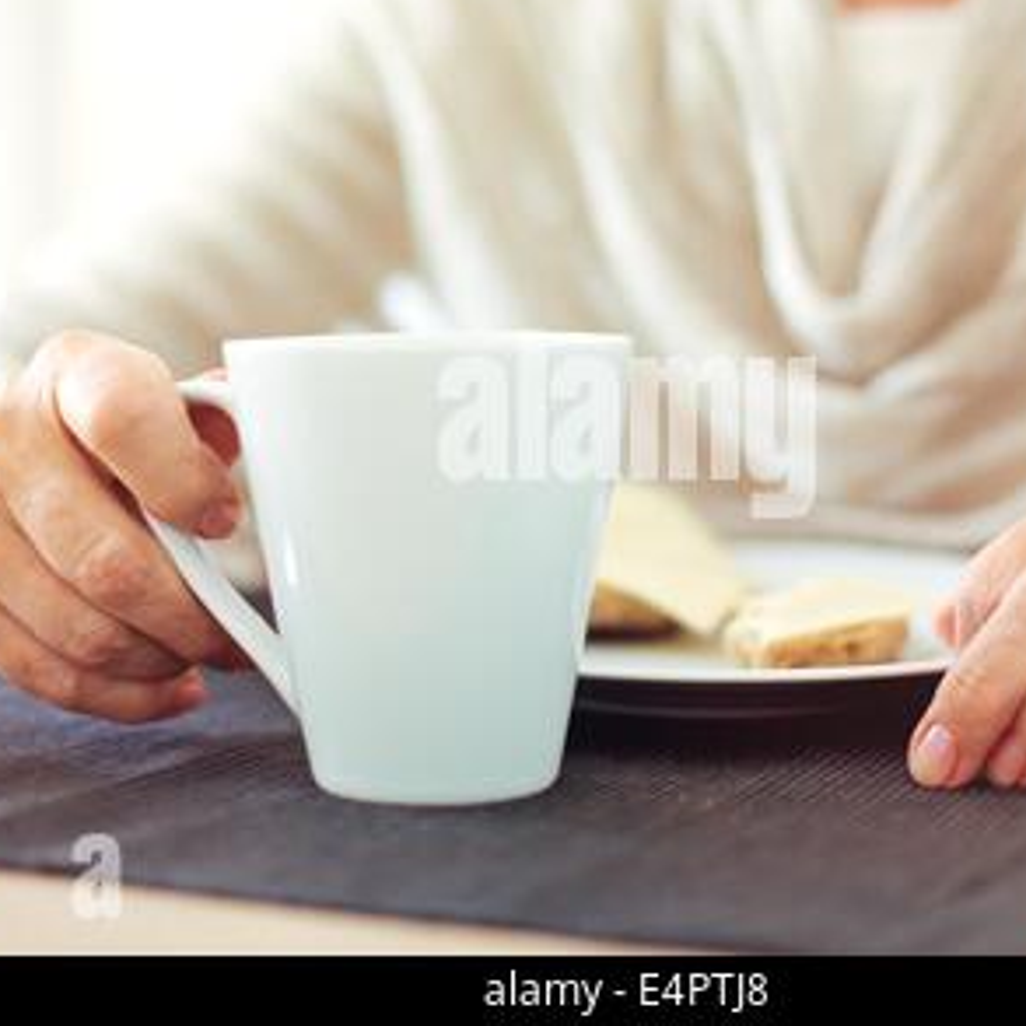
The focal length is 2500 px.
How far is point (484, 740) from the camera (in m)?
0.52
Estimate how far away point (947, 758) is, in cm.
53.6
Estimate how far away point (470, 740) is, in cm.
52.2
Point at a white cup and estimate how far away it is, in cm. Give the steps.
Position in the image: (418, 555)
Endpoints: (393, 334), (442, 803)
Size in pixels = √((442 - 393)² + (803 - 334)²) = 472 px
Actual size ≈ 9.8 cm
Depth = focal length × actual size / size in pixels = 2500 × 9.8 / 472 = 51.9 cm
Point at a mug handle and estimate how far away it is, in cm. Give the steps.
Position in the image: (218, 579)
Endpoints: (180, 386), (295, 712)
Size in pixels = √((295 - 180)² + (712 - 386)²) = 346 px
Actual size ≈ 7.7 cm
Depth = focal length × actual size / size in pixels = 2500 × 7.7 / 346 = 55.6 cm
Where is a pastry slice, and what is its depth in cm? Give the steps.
Position in the image: (821, 625)
Endpoints: (726, 635), (908, 614)
Size in pixels = √((908 - 726)² + (635 - 614)²) = 183 px
Actual size ≈ 4.4 cm
Depth = focal length × actual size / size in pixels = 2500 × 4.4 / 183 = 60.1 cm
